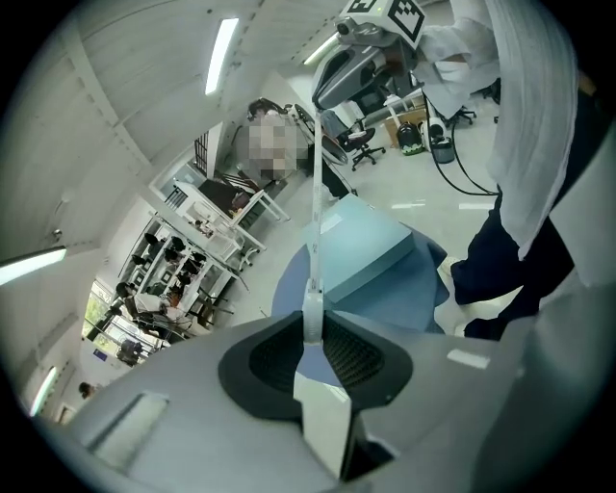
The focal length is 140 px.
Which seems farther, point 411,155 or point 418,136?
point 411,155

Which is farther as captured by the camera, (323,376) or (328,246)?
(328,246)

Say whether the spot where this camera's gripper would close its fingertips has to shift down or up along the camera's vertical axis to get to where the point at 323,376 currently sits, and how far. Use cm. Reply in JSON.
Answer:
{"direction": "down", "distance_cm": 22.5}

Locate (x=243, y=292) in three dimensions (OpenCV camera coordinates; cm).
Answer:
(-101.0, 74.6, 204.5)

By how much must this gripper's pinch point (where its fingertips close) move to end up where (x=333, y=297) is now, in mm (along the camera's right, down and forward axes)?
(49, 71, 214)

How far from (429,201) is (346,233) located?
117.3cm

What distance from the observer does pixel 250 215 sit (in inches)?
131.88

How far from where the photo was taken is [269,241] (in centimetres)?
257.0

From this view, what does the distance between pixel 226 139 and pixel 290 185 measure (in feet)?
8.05

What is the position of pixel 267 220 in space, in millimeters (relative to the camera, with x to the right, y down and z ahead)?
(-1028, -575, 3443)

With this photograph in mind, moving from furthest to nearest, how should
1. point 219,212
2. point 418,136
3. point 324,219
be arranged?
point 219,212 > point 418,136 > point 324,219

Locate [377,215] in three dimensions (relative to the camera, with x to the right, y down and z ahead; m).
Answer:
(0.180, -0.075, 0.358)

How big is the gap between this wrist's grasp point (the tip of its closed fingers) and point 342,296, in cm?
23.9

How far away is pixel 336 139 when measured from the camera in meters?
1.90

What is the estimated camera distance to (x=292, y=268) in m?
0.54

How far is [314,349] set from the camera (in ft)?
0.96

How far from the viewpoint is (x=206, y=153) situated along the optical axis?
3.83 metres

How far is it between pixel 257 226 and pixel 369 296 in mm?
3632

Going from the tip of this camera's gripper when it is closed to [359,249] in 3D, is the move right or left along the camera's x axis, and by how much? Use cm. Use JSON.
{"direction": "right", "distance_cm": 11.0}

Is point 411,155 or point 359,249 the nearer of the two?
point 359,249

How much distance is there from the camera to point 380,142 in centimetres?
221.3

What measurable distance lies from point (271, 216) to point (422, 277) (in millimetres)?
3387

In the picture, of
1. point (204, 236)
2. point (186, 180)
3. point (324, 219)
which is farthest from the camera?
point (186, 180)

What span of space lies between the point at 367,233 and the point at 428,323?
0.764 ft

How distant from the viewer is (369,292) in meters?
0.31

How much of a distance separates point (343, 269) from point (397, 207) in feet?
4.08

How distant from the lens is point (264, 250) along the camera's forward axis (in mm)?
2443
